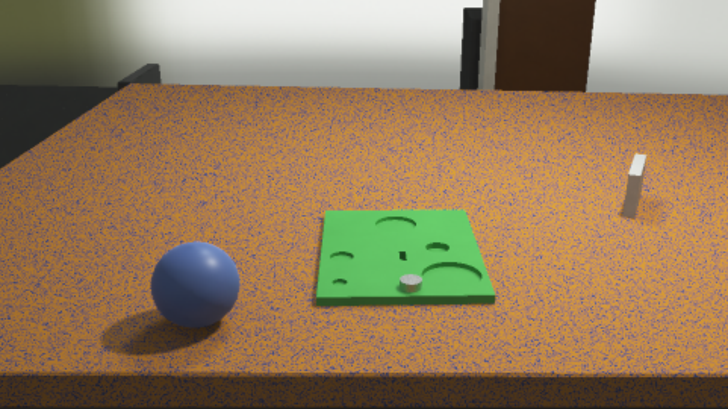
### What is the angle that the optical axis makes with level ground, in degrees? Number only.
21

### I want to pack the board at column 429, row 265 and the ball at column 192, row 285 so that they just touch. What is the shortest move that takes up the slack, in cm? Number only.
6.4

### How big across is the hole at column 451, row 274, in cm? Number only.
5.4

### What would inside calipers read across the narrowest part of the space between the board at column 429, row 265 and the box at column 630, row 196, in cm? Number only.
17.6

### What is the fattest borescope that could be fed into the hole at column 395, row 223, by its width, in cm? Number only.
4.2

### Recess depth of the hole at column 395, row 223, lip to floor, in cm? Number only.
0.4

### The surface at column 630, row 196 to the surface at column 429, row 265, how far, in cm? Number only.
26.8

